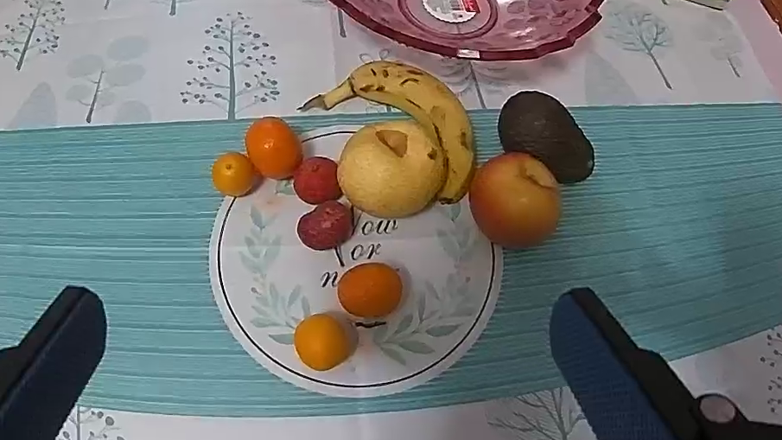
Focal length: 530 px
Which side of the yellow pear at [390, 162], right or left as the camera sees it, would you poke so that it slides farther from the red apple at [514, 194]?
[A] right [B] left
[A] right
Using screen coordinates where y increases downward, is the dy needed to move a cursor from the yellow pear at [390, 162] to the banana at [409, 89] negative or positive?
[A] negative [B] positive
[A] negative
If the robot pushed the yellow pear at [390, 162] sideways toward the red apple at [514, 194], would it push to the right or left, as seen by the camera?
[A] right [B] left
[A] right
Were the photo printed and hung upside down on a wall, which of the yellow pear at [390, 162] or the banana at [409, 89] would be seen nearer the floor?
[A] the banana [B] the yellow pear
[A] the banana
